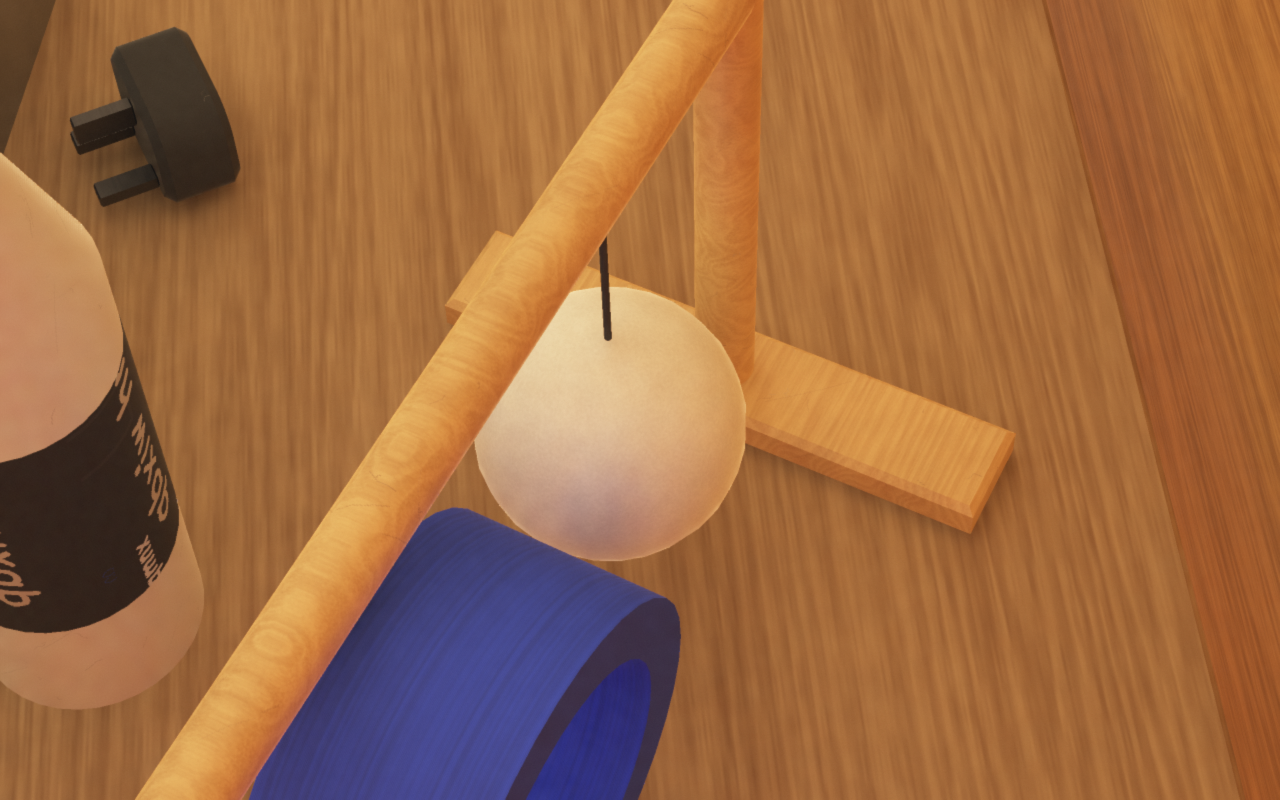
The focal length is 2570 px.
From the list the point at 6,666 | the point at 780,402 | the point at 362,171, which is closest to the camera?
the point at 6,666

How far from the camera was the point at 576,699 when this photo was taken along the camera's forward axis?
1.655 feet

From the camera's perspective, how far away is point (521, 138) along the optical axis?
770mm

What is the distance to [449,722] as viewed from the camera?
1.616 ft

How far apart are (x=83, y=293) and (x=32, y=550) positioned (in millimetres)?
74

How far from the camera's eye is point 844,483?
698 mm

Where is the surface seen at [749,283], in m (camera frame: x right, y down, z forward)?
(0.028, -0.030, 0.668)

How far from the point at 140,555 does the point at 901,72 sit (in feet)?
0.95

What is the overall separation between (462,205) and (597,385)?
0.575 feet

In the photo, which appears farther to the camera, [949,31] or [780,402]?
[949,31]

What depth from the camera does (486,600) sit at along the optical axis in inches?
20.06

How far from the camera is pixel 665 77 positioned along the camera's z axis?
0.56 m

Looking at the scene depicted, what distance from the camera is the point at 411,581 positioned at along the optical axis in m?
0.51

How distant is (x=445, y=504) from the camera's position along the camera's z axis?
2.287ft

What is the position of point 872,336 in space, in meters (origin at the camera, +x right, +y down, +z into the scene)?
(0.066, -0.018, 0.726)

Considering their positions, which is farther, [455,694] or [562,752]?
[562,752]

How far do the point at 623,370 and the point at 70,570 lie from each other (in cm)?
14.0
